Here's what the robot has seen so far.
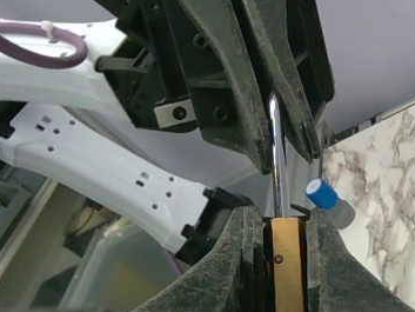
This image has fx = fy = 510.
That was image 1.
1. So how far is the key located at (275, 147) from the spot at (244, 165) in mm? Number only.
718
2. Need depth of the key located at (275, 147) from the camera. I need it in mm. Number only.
147
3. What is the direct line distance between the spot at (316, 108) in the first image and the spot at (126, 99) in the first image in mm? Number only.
183
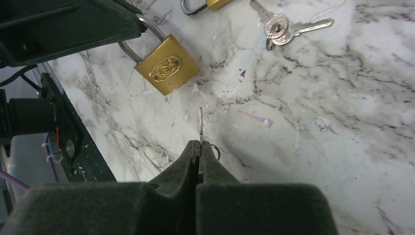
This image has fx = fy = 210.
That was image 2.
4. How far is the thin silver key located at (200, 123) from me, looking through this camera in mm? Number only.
180
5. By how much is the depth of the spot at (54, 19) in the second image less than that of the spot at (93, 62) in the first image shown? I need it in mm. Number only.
238
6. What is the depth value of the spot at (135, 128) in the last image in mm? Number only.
242
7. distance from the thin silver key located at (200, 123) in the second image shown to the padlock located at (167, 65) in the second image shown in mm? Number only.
57
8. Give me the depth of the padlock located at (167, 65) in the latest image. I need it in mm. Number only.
145
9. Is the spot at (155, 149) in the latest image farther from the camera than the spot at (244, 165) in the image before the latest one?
No.
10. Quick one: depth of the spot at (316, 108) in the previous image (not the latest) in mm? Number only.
205
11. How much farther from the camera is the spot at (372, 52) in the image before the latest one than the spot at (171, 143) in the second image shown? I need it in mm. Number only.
469
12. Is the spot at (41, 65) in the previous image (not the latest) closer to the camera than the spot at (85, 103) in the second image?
No.
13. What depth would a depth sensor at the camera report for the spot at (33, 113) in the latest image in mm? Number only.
344
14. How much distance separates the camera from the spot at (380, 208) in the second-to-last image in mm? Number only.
565
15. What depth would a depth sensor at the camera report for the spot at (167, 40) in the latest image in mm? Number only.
137
